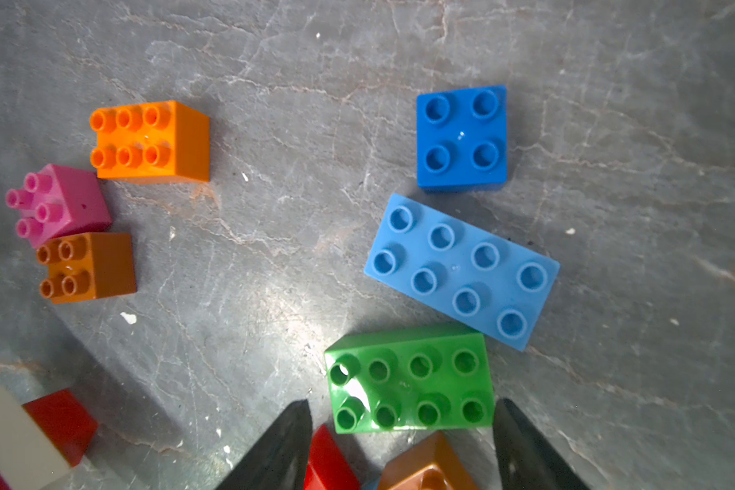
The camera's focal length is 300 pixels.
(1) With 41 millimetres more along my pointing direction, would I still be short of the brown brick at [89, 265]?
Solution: yes
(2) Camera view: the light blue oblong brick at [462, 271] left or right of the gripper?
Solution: right
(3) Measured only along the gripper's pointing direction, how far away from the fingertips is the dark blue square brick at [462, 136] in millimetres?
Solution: 49 millimetres
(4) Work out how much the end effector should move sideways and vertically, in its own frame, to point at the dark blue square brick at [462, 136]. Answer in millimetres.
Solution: 21 millimetres right / 73 millimetres up
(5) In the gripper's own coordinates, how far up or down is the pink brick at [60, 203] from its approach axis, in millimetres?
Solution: 37 millimetres up
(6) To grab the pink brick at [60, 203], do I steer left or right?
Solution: left
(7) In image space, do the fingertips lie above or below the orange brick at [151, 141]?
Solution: below
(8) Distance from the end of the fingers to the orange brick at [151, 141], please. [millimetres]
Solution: 156 millimetres
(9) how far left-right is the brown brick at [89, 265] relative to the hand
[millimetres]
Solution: 157 millimetres left
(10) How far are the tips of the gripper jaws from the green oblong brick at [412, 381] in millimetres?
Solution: 16 millimetres
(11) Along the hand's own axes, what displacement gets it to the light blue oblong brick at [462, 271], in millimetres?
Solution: 21 millimetres right / 33 millimetres up / 28 millimetres forward
